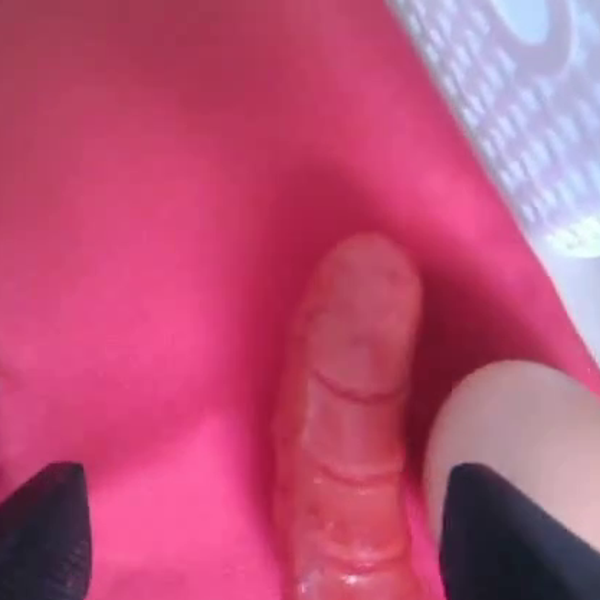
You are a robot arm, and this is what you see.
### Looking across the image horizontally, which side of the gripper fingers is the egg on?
right

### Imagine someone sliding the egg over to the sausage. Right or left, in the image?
left

